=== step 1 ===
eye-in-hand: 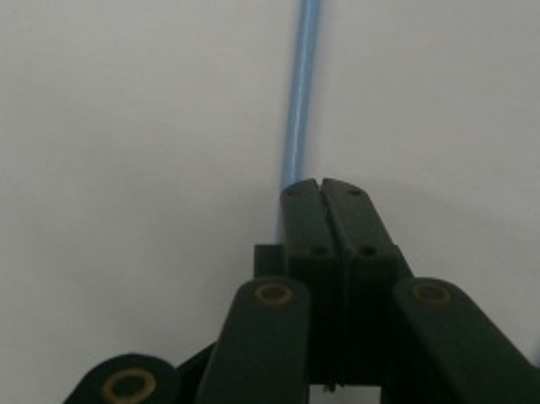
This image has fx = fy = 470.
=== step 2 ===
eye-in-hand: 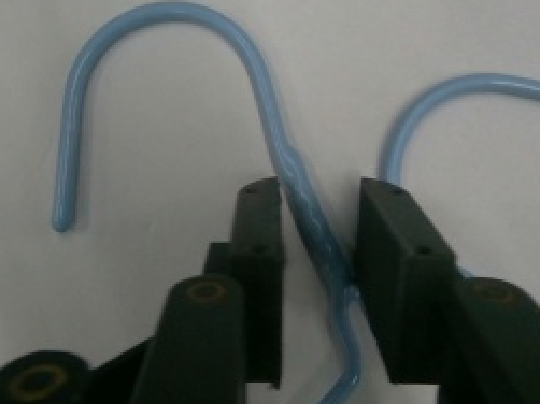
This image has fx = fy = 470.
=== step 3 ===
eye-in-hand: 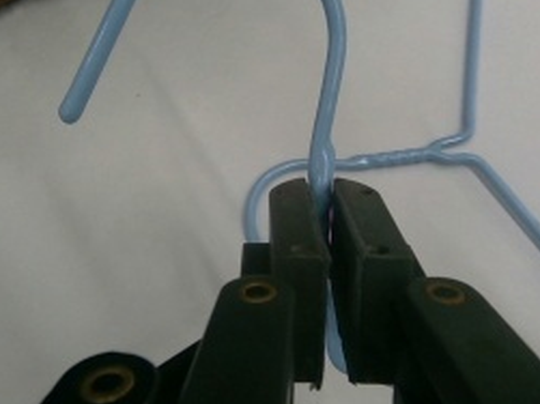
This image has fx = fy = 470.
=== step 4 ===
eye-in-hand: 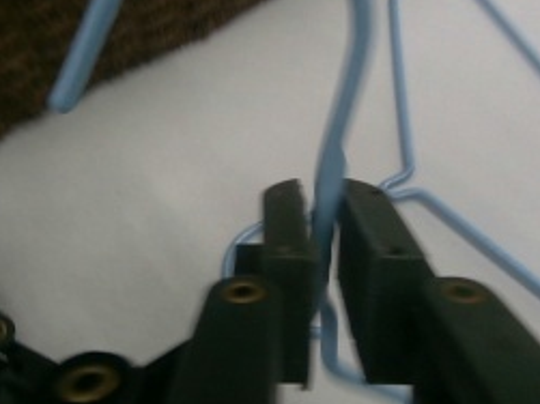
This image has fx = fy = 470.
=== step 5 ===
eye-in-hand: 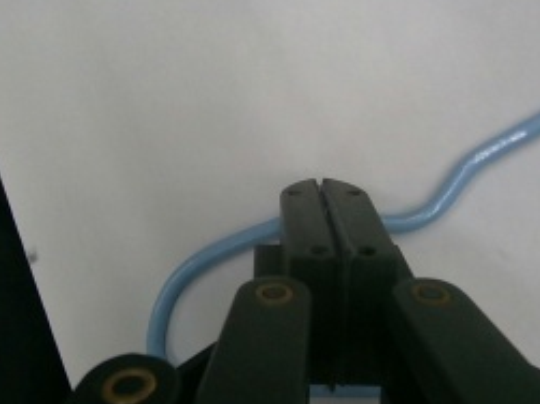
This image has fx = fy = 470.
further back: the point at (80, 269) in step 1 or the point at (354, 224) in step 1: point at (80, 269) in step 1
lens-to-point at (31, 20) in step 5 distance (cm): 14
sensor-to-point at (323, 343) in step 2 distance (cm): 11
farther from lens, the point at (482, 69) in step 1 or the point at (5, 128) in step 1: point at (5, 128) in step 1
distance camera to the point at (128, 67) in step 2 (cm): 11
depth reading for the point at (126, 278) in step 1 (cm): 12
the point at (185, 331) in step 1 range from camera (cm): 12
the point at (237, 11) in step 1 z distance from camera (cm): 12
